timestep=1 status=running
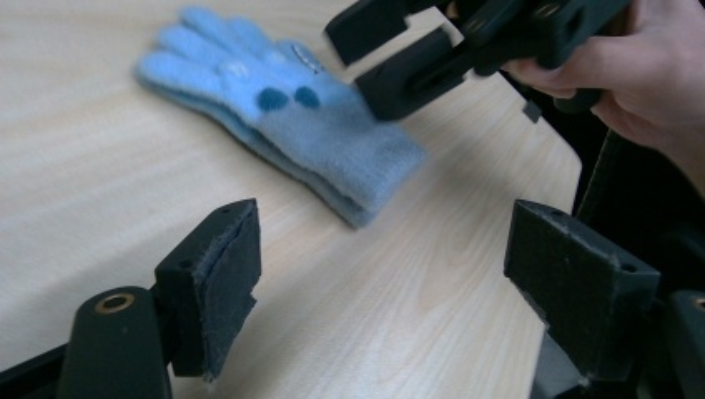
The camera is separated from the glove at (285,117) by 15.9 cm.
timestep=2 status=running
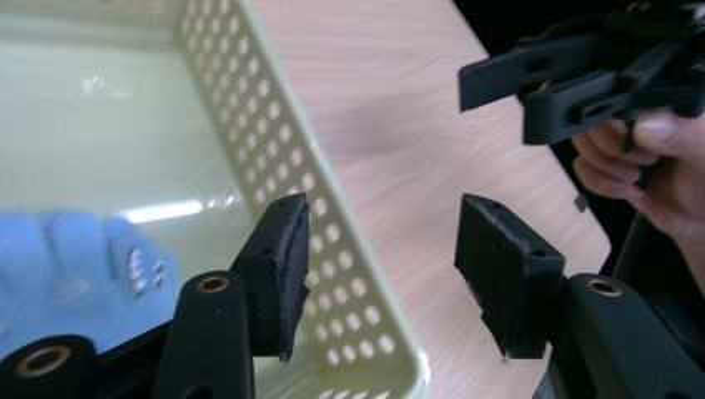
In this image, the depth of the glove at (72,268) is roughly 16.1 cm.
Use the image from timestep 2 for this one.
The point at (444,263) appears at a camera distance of 32.9 cm.
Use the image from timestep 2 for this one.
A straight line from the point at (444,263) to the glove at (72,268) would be 27.0 cm long.
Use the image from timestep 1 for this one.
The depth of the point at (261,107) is 15.7 cm.
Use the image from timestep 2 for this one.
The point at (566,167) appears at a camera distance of 61.7 cm.
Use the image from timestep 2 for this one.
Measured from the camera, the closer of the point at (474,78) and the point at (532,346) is the point at (532,346).
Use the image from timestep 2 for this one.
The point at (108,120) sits 21.6 cm from the camera.
